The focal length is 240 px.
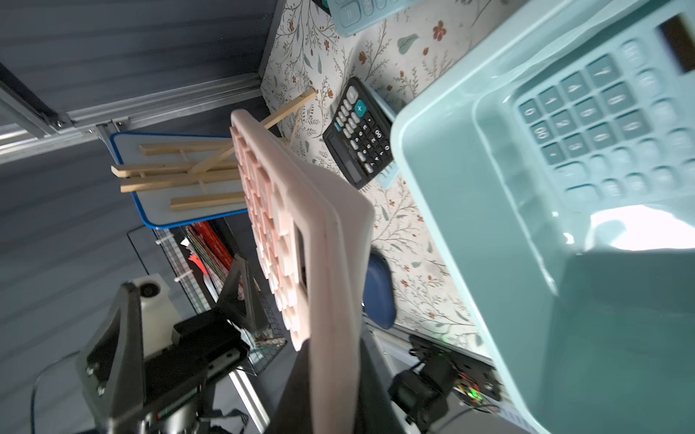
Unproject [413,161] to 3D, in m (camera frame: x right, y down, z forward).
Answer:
(0.065, -0.041, 0.206)

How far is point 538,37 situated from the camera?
0.134 m

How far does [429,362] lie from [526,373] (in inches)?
11.51

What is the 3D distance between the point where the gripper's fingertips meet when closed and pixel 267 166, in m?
0.080

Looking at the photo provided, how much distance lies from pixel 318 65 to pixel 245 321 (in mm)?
424

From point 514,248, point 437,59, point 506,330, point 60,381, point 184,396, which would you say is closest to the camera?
point 184,396

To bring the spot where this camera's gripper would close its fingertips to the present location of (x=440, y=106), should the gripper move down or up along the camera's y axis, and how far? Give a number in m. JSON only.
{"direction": "up", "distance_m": 0.123}

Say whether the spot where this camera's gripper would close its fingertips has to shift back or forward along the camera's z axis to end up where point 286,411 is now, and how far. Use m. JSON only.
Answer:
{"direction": "back", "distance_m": 0.034}

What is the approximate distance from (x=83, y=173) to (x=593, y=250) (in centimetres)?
85.6

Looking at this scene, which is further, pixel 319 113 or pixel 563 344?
pixel 319 113

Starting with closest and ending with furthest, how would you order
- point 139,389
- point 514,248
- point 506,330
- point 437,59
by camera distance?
point 139,389 → point 506,330 → point 514,248 → point 437,59

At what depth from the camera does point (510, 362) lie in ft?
0.726

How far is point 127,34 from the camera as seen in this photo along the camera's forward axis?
16.28 inches

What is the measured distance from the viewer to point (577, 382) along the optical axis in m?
0.229

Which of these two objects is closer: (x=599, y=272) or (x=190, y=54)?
(x=599, y=272)

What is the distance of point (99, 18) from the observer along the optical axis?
369 mm

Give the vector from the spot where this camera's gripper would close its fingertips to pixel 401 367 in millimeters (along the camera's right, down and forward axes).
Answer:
(190, 373, 619)

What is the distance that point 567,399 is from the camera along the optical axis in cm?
22.0

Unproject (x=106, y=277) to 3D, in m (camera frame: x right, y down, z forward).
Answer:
(-0.485, 0.127, 0.513)

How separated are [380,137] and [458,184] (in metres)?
0.143

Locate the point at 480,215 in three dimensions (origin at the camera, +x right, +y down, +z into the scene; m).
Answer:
(0.136, 0.002, 0.231)

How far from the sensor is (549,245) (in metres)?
0.262

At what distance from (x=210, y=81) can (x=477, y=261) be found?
0.710 metres

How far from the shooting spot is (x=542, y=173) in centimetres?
23.9

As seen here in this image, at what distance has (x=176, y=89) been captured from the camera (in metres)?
0.594

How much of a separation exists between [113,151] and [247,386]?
1.817ft

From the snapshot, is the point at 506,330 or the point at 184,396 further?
the point at 506,330
